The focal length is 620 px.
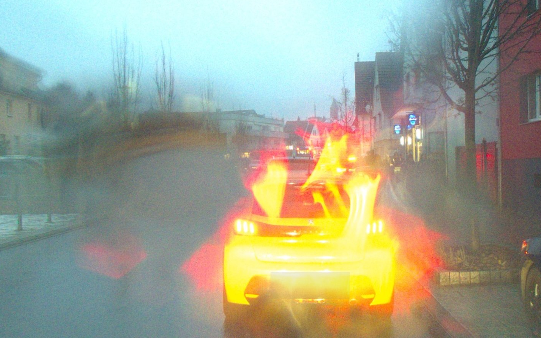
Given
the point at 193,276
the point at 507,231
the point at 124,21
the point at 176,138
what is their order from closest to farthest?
the point at 193,276 < the point at 507,231 < the point at 124,21 < the point at 176,138

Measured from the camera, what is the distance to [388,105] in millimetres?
48163

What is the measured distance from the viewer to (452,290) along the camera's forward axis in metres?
7.33

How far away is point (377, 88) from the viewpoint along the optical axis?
5409 centimetres

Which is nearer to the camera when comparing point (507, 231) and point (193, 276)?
point (193, 276)

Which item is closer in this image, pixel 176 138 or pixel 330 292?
pixel 330 292

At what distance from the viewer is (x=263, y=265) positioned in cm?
567

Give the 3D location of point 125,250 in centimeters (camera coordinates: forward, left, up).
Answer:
(1082, 249, -134)

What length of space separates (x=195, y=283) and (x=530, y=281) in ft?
14.1

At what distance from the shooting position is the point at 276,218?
5760 millimetres

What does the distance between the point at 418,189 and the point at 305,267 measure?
2053 cm

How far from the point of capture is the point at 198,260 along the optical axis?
991 cm

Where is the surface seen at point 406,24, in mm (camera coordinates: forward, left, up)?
(9049, -2010, 2044)

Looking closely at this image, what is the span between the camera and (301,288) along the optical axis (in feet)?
18.2

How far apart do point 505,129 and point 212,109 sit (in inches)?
1154

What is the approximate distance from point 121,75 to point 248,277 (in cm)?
1982

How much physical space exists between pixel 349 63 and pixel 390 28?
4001mm

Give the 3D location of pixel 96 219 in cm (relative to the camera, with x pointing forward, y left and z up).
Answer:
(1608, 443, -122)

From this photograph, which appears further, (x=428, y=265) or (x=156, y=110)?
(x=156, y=110)

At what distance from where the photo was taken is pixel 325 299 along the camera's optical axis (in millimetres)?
5549

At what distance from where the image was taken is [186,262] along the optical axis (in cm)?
968

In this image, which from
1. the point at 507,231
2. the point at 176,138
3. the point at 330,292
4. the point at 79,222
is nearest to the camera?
the point at 330,292

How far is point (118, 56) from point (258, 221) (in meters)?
19.7
